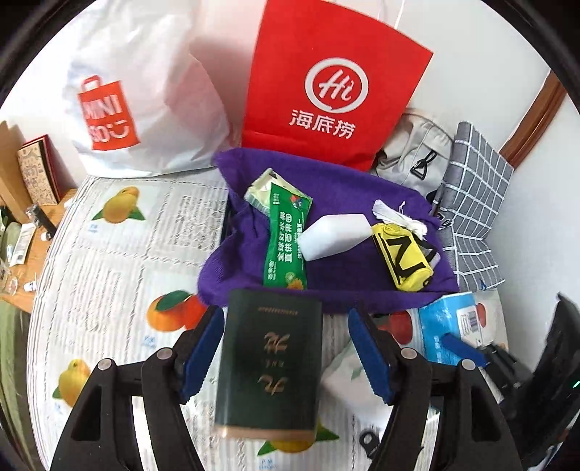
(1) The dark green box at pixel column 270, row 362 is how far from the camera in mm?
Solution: The camera sees the dark green box at pixel column 270, row 362 at a depth of 149 mm.
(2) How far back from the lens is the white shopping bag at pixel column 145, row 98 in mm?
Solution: Judging by eye, the white shopping bag at pixel column 145, row 98 is 148 mm from the camera.
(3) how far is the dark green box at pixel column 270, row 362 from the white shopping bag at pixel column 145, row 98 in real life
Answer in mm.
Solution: The distance from the white shopping bag at pixel column 145, row 98 to the dark green box at pixel column 270, row 362 is 266 mm.
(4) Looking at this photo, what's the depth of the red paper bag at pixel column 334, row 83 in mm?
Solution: From the lens, the red paper bag at pixel column 334, row 83 is about 224 mm away.
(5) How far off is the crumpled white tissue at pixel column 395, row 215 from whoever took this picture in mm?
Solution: The distance from the camera to the crumpled white tissue at pixel column 395, row 215 is 303 mm.
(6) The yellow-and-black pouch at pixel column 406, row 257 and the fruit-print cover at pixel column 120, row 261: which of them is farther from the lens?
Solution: Between the yellow-and-black pouch at pixel column 406, row 257 and the fruit-print cover at pixel column 120, row 261, the object deeper in the scene is the yellow-and-black pouch.
